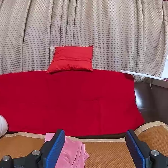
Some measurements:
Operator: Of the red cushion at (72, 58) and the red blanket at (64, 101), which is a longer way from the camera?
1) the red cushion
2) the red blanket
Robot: 1) the red cushion
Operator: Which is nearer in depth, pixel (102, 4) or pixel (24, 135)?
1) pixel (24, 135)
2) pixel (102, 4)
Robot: 1) pixel (24, 135)
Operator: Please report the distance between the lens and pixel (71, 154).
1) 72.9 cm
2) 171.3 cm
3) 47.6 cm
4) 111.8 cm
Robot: 3) 47.6 cm
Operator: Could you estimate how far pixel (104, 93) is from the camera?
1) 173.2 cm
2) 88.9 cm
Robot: 2) 88.9 cm
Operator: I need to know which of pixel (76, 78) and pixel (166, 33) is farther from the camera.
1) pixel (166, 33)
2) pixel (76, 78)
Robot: 1) pixel (166, 33)
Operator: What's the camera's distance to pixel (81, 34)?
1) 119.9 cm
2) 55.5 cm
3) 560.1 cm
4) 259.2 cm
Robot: 1) 119.9 cm
